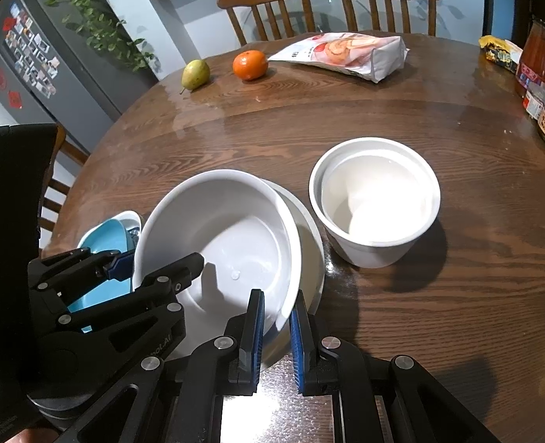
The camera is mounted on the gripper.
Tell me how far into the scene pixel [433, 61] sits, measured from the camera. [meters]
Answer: 0.288
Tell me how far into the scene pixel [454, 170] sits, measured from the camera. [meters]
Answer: 0.186
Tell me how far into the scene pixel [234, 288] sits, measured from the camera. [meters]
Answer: 0.159
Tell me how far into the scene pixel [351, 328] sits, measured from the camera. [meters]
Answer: 0.153
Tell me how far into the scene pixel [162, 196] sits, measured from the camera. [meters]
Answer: 0.275
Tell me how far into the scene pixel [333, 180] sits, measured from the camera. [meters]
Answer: 0.160
